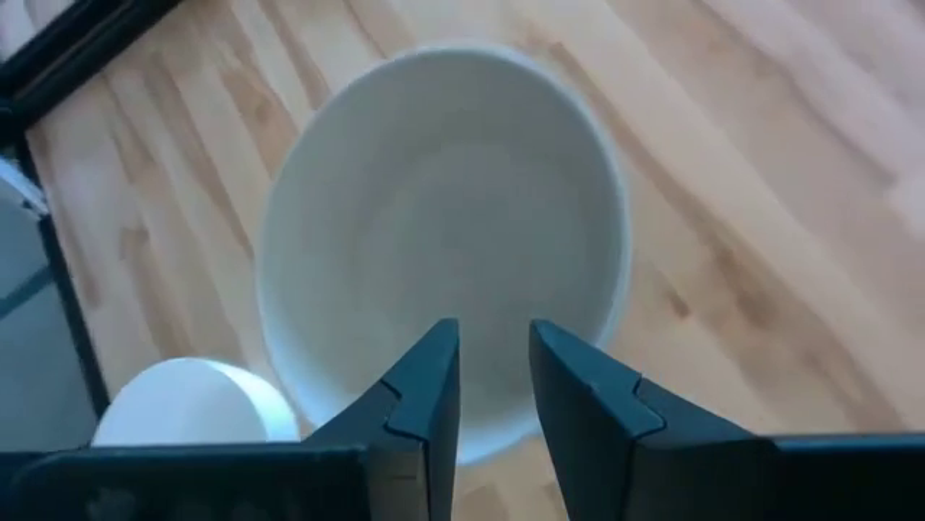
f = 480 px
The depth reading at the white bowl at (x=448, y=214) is 25.7 centimetres.
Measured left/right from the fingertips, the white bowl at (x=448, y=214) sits 1.7 centimetres to the left.
